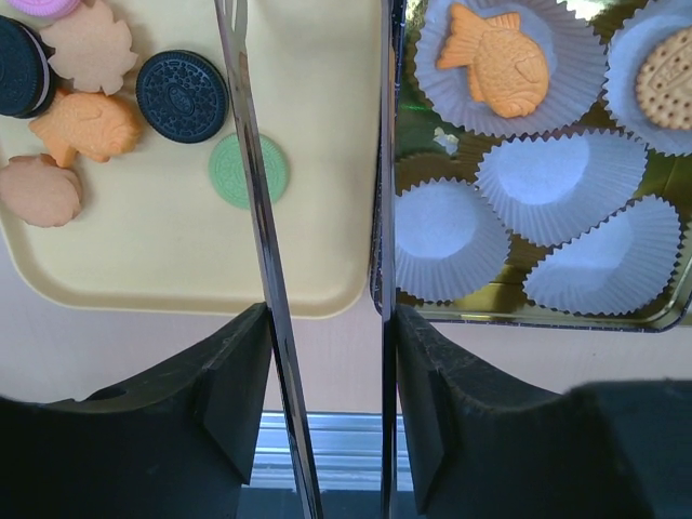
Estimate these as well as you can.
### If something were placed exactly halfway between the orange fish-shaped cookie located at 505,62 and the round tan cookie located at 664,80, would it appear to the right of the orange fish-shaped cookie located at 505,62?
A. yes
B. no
A

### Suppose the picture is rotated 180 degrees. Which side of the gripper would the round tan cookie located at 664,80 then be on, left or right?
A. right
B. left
B

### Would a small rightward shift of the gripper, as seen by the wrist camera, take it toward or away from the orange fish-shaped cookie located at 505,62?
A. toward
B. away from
A

